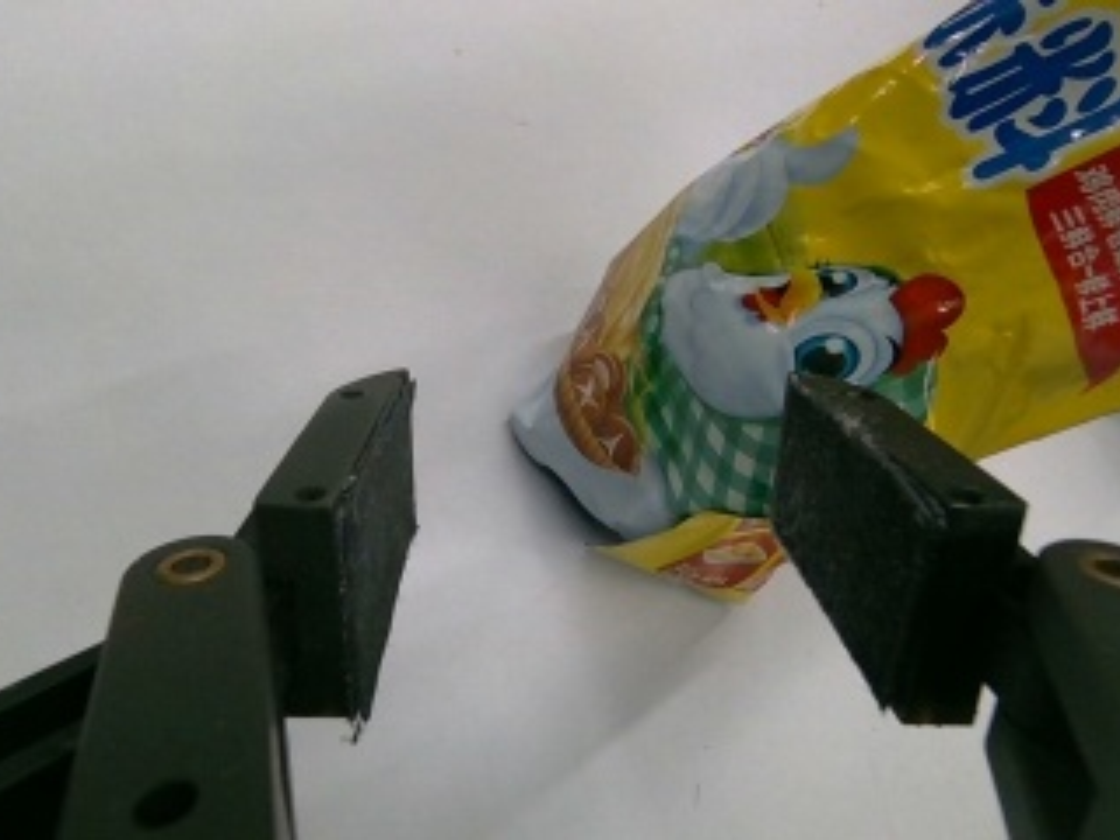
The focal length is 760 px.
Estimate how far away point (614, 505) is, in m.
0.161
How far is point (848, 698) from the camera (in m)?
0.193
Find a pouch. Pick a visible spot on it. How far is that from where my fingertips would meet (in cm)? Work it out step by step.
Where the fingertips would meet: at (590, 463), depth ≈ 11.2 cm
Pouch: at (897, 225), depth ≈ 12.2 cm
Forward = object depth − fingertip depth = 12.2 − 11.2 = 1.0 cm
Right of the fingertips ≈ 5.1 cm
Down from the fingertips ≈ -3.8 cm
Total distance = √(forward² + right² + down²) = √(1.0² + 5.1² + (-3.8)²) = 6.4 cm
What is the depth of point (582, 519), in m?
0.186
